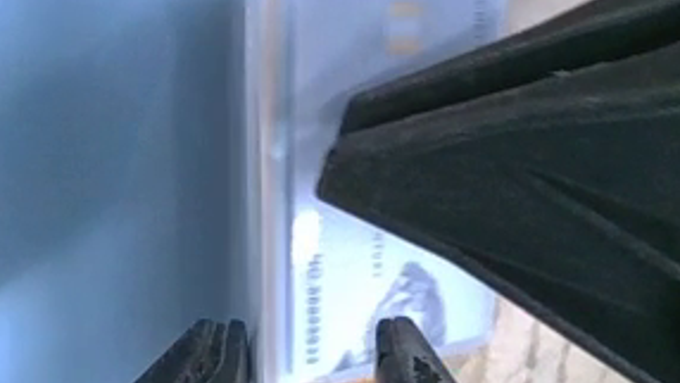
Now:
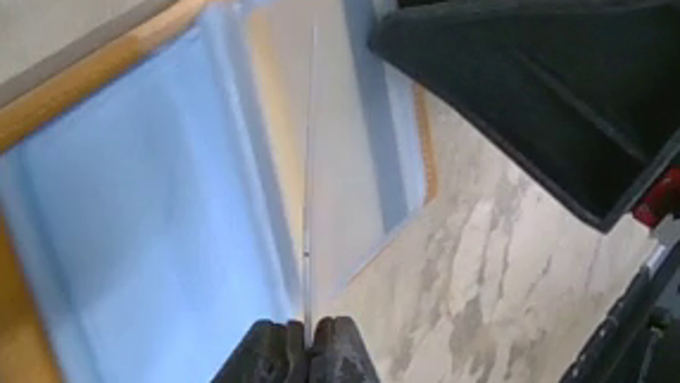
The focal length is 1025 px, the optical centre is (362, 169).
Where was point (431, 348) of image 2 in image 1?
out of view
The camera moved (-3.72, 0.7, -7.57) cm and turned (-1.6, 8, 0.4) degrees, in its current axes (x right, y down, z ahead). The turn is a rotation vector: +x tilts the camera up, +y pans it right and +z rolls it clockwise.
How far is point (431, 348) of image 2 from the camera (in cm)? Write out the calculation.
In image 1: out of view, so can't triangulate
Depth by eye: about 36.6 cm
